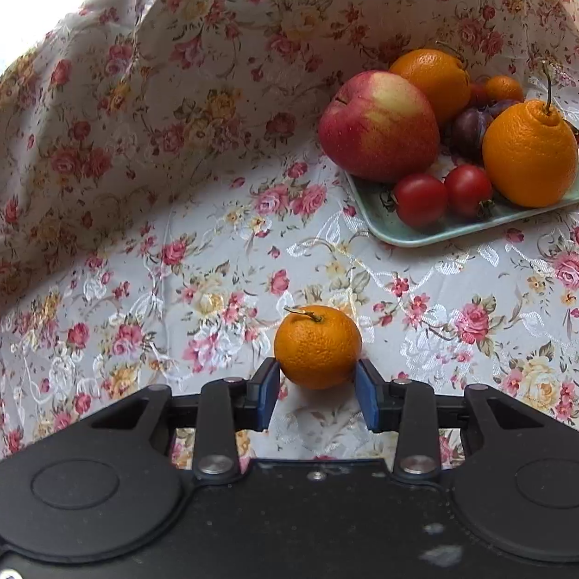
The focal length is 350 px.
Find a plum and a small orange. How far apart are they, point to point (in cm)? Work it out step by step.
Plum: pixel (470, 126), depth ≈ 21.5 cm
Small orange: pixel (315, 341), depth ≈ 12.9 cm
Offset in the image plane ≈ 17.3 cm
Depth offset = 21.5 − 12.9 = 8.6 cm
Distance = √(offset in the image plane² + depth offset²) = √(17.3² + 8.6²) = 19.3 cm
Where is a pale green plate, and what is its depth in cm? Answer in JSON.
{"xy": [385, 224], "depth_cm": 21.6}
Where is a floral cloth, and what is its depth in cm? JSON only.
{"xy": [141, 195], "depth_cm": 26.9}
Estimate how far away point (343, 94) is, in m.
0.205
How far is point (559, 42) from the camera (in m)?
0.253
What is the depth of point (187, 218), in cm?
25.5
